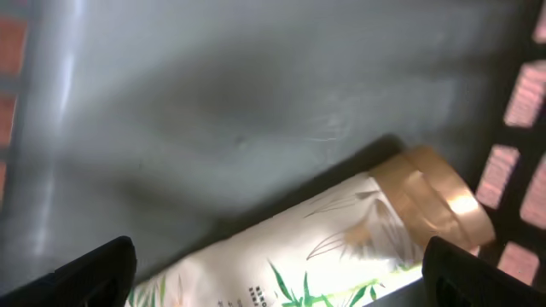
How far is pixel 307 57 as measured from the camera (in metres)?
0.145

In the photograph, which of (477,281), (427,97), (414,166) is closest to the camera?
(477,281)

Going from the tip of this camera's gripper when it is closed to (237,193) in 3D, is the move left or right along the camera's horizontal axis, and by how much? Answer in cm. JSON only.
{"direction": "left", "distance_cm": 1.9}

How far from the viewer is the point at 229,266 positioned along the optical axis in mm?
135

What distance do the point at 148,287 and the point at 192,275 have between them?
0.096 feet

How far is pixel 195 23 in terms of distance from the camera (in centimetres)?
14.7

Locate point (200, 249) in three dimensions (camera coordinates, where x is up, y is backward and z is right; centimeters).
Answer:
(-5.5, -16.1, -4.3)

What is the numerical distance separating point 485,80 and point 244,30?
0.124 m

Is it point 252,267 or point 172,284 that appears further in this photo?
point 172,284

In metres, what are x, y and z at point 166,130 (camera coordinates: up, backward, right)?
(0.014, -0.155, -0.060)

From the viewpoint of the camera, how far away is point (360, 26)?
141 millimetres

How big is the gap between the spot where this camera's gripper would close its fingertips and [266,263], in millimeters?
33

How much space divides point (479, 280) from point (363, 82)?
0.332ft

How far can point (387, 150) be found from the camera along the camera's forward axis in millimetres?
146

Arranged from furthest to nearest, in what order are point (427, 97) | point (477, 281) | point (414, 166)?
point (427, 97) → point (414, 166) → point (477, 281)

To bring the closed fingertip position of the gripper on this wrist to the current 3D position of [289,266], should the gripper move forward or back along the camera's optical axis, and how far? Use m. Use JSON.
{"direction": "forward", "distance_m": 0.023}

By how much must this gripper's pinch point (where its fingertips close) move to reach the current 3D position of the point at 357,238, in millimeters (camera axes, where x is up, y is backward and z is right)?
(1, -14, 34)

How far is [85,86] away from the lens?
155mm

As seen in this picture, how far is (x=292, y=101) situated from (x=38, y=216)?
0.163 meters

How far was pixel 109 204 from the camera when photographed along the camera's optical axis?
16.2 cm

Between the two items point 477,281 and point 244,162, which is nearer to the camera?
point 477,281

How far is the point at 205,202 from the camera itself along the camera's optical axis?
157 mm

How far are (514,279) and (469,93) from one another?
0.334 feet

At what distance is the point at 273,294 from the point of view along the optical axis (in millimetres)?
119

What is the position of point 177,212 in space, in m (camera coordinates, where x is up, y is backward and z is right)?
(-0.034, -0.159, -0.055)

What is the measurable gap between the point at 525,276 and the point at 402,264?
42mm

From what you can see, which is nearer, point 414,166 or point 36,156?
point 414,166
